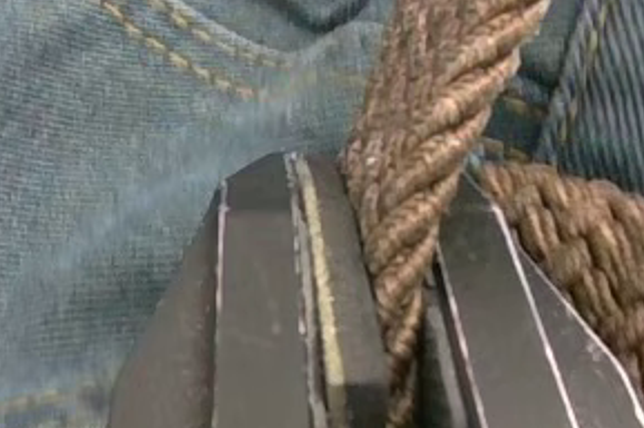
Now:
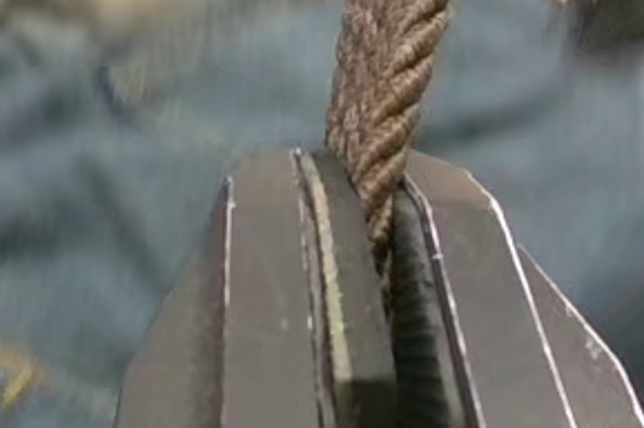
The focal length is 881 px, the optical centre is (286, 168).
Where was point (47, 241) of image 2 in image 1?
out of view
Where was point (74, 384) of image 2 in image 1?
out of view
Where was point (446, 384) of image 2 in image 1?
on the gripper
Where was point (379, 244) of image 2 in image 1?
on the gripper
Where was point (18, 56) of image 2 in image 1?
out of view
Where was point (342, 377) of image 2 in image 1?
on the gripper
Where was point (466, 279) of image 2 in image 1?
on the gripper
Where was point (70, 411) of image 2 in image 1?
out of view
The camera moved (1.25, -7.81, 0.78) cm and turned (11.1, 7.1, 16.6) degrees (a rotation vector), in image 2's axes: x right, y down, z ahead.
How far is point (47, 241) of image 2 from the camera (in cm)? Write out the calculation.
Match in image 1: out of view, so can't triangulate
Depth ≈ 23.0 cm
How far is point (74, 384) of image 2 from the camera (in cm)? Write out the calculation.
Match in image 1: out of view, so can't triangulate
Depth ≈ 19.8 cm
